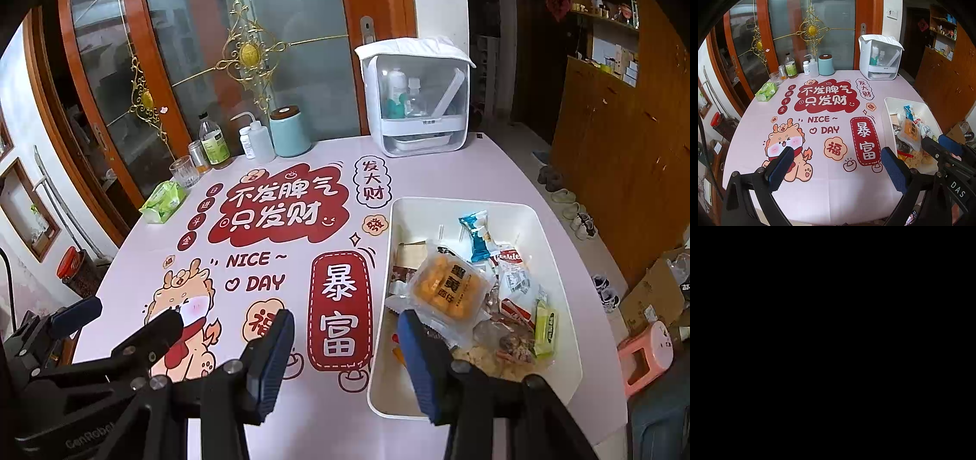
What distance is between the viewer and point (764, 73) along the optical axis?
0.771 m

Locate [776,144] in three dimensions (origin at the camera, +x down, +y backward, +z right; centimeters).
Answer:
(10.7, -37.4, -24.2)

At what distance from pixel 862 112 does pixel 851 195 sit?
1.131 feet

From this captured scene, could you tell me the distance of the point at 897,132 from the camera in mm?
330

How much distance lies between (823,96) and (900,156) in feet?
1.487

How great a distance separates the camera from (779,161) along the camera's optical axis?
0.078m

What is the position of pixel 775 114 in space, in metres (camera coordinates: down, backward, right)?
(-0.015, -0.480, -0.305)

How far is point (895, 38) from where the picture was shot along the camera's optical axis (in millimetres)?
548

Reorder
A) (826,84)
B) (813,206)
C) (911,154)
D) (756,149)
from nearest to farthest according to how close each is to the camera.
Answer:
(813,206)
(911,154)
(756,149)
(826,84)

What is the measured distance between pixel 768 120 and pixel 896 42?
0.868 metres

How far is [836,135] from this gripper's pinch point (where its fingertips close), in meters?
0.273

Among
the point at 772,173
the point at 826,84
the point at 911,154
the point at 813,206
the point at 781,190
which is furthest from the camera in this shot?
the point at 826,84

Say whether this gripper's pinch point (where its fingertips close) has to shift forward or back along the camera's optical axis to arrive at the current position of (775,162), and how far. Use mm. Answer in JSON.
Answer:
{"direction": "back", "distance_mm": 55}

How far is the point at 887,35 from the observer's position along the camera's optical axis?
0.540 metres

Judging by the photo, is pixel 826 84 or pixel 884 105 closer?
pixel 884 105

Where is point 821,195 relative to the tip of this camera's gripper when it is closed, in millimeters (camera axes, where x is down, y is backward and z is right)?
(202, -130, -44)

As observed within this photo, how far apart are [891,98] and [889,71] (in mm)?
322

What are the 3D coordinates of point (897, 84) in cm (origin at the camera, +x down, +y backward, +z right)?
(-24.4, -65.3, 44.2)

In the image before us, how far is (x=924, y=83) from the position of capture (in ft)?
5.002

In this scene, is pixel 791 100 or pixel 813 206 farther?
pixel 791 100

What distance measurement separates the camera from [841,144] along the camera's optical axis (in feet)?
1.234

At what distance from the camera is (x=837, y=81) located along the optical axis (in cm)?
65.5

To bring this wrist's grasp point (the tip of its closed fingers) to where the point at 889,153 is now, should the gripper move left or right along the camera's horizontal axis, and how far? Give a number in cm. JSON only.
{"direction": "right", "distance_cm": 5.3}

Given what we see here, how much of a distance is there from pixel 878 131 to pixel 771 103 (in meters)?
0.576

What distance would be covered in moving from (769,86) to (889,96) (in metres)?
0.751

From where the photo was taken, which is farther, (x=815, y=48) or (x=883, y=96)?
(x=815, y=48)

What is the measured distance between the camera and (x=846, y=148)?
0.367 metres
